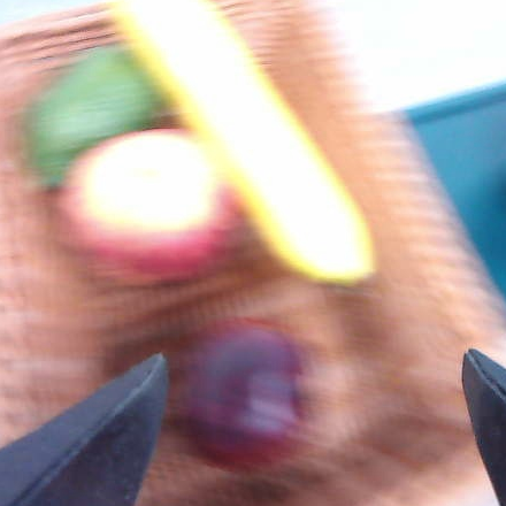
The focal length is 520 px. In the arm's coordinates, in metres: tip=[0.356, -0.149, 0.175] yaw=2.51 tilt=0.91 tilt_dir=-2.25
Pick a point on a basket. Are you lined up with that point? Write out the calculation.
Basket: at (56, 330)
Where the gripper would land, going straight down: (302, 465)
Gap right in the image ~ -0.116 m
Gap up in the image ~ 0.053 m
Image right, in the arm's axes = (cos(yaw), sin(yaw)) = (cos(2.51), sin(2.51)) = (-0.807, 0.590)
Image up, in the arm's axes = (-sin(yaw), cos(yaw)) = (-0.590, -0.807)
Move = gap right * image right + gap up * image up = -0.116 * (-0.807, 0.590) + 0.053 * (-0.590, -0.807) = (0.062, -0.111) m
Goal = tip + move = (0.356, -0.149) + (0.062, -0.111) = (0.418, -0.260) m
Length of the move = sqrt(0.062**2 + (-0.111)**2) = 0.127 m
Lined up (within 0.02 m)? 0.127 >= 0.02, so no
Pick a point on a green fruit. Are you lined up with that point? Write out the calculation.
Green fruit: at (105, 98)
Where the gripper would land, going straight down: (302, 465)
Gap right in the image ~ -0.102 m
Gap up in the image ~ 0.160 m
Image right, in the arm's axes = (cos(yaw), sin(yaw)) = (cos(2.51), sin(2.51)) = (-0.807, 0.590)
Image up, in the arm's axes = (-sin(yaw), cos(yaw)) = (-0.590, -0.807)
Move = gap right * image right + gap up * image up = -0.102 * (-0.807, 0.590) + 0.160 * (-0.590, -0.807) = (-0.012, -0.189) m
Goal = tip + move = (0.356, -0.149) + (-0.012, -0.189) = (0.344, -0.338) m
Length of the move = sqrt((-0.012)**2 + (-0.189)**2) = 0.189 m
Lined up (within 0.02 m)? 0.189 >= 0.02, so no
